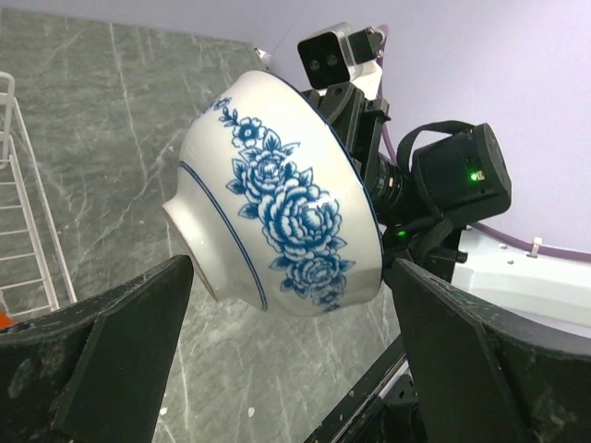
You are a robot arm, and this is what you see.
A gripper closing on the blue-patterned white bowl needs an opening of about 6.5 cm.
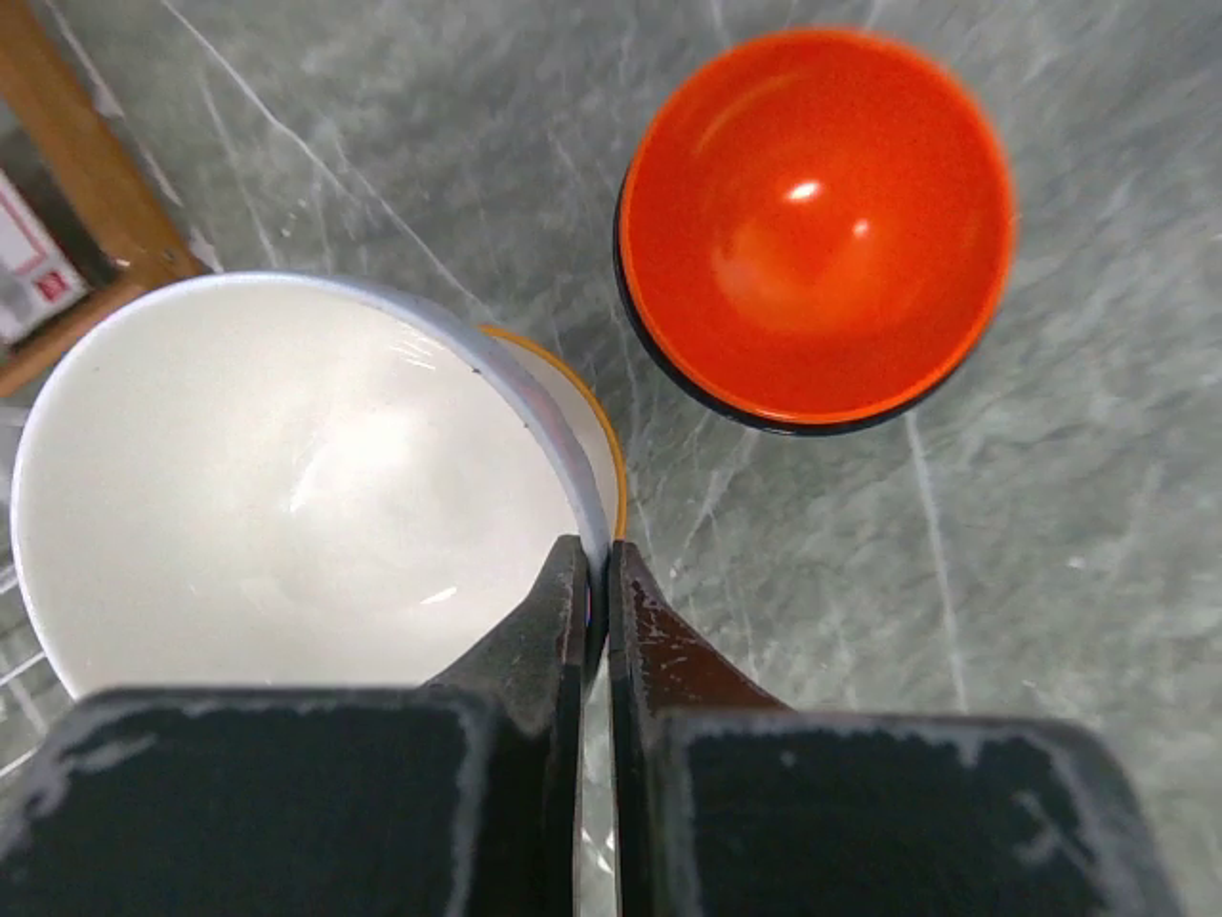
A gripper closing on the orange bowl seen at [816, 211] needs an opening of about 11.2 cm.
